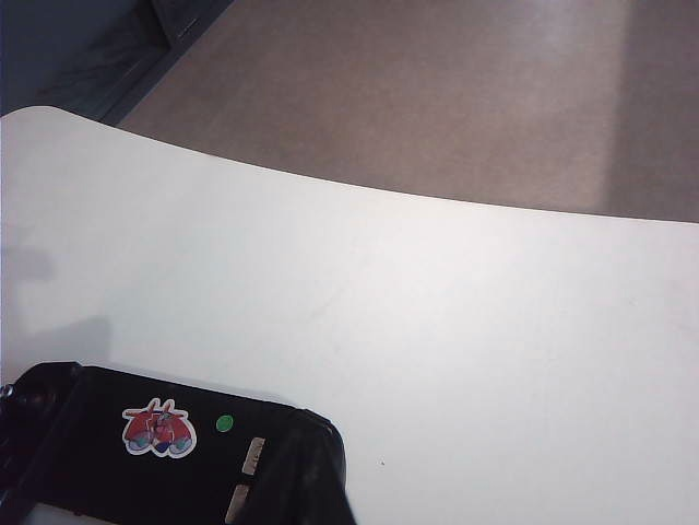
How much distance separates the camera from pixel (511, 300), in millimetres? ~355 mm
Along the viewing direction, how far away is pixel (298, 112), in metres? ~1.525 m
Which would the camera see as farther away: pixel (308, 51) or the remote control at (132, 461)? pixel (308, 51)
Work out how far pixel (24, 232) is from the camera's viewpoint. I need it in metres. ~0.434 m
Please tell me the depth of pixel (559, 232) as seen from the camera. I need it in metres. ~0.385 m
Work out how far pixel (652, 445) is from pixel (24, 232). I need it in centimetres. ~50.1 cm
